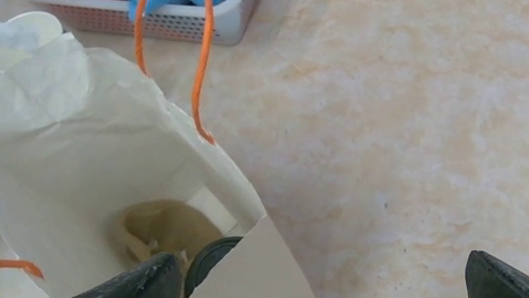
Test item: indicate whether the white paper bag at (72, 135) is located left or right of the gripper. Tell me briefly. left
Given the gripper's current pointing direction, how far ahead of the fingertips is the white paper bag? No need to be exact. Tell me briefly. About 204 mm, forward only.
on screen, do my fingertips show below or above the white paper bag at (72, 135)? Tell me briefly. In the photo, the fingertips are below the white paper bag at (72, 135).
